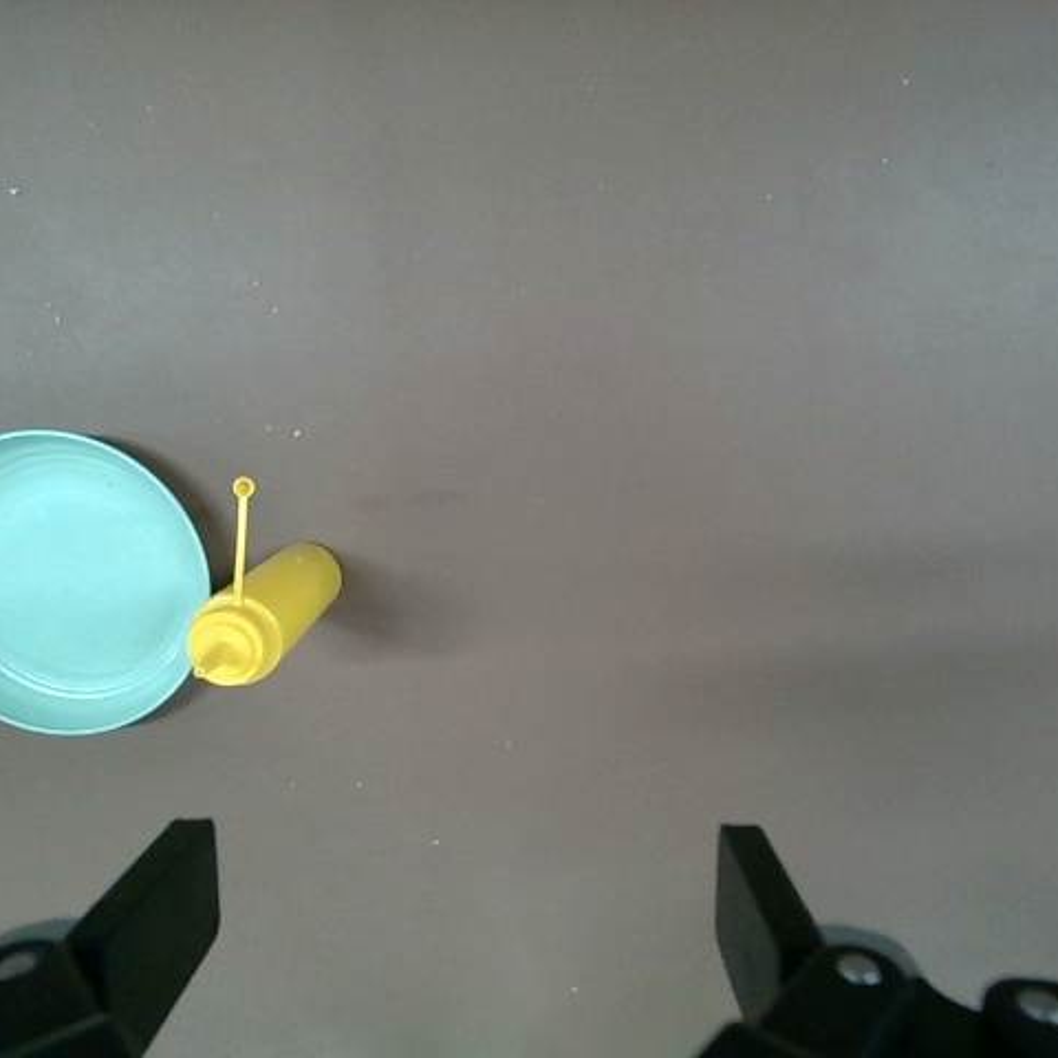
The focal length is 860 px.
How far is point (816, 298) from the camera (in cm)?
52.7
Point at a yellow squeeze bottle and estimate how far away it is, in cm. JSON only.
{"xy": [245, 629], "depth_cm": 41.2}
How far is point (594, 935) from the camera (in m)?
0.604
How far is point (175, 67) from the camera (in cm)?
50.6
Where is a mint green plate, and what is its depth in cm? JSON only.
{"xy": [54, 567], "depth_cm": 55.4}
